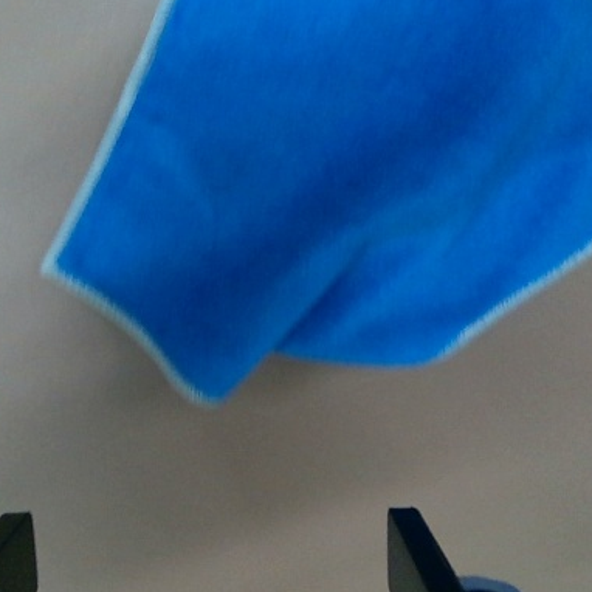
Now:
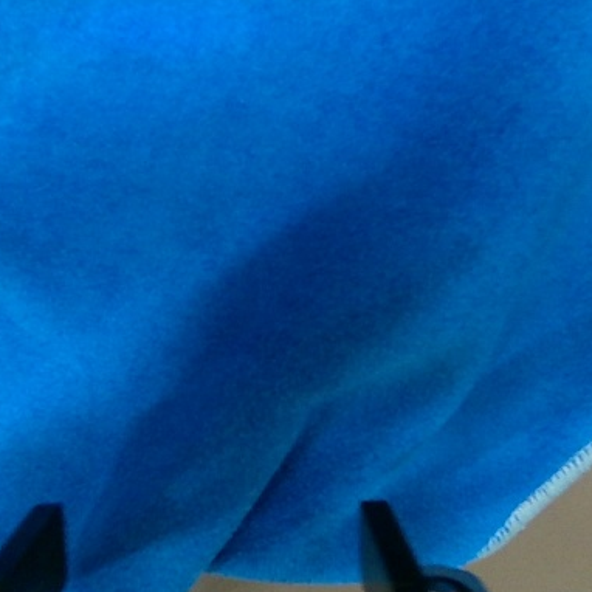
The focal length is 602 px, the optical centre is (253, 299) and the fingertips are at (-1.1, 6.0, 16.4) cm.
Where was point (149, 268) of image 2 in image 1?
[265, 156]
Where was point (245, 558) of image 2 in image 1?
[299, 342]
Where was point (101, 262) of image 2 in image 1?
[236, 150]
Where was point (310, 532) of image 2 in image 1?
[341, 328]
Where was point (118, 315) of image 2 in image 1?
[241, 183]
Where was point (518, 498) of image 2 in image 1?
[466, 323]
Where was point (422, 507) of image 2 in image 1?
[408, 322]
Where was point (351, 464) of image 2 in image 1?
[372, 287]
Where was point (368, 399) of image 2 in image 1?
[389, 245]
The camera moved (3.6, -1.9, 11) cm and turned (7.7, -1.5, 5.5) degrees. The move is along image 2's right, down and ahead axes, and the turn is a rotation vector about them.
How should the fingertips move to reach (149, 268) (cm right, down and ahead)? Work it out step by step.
Same point in image 1: (265, 156)
Lens distortion: small
With the camera's turn undone = (265, 156) rotated by (-7.7, 1.5, -5.5) degrees = (271, 238)
Disparity in x = 271 - 149 = 122 px
Pixels from centre = 271 - 253 = 18 px
Depth = (focal length * move right - pixels from centre * move ahead) / disparity = (602 * 3.6 - 18 * 11) / 122 = (2167.2 - 198) / 122 = 1969.2 / 122 = 16.1 cm
Right of the camera = (x - centre x) * depth / focal length = (149 - 253) * 16.1 / 602 = -2.8 cm
Down from the camera = (y - centre y) * depth / focal length = (268 - 299) * 16.1 / 602 = -0.8 cm
Offset = (right, down, depth) - fingertips = (-2.8, -0.8, 16.1) - (-1.1, 6.0, 16.4) = (-1.7, -6.8, -0.3) cm
Between the fingers? no
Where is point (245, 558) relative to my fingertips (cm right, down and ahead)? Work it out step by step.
Same point in image 1: (299, 342)
Lens distortion: small
With the camera's turn undone = (299, 342) rotated by (-7.7, 1.5, -5.5) degrees = (324, 419)
Disparity in y = 419 - 558 = -139 px
Pixels from centre = 419 - 299 = 120 px
Depth = (focal length * move down - pixels from centre * move ahead) / disparity = (602 * (-1.9) - 120 * 11) / (-139) = (-1143.8 - 1320) / (-139) = -2463.8 / (-139) = 17.7 cm
Right of the camera = (x - centre x) * depth / focal length = (245 - 253) * 17.7 / 602 = -0.2 cm
Down from the camera = (y - centre y) * depth / focal length = (558 - 299) * 17.7 / 602 = 7.6 cm
Offset = (right, down, depth) - fingertips = (-0.2, 7.6, 17.7) - (-1.1, 6.0, 16.4) = (0.9, 1.6, 1.3) cm
Between the fingers? no
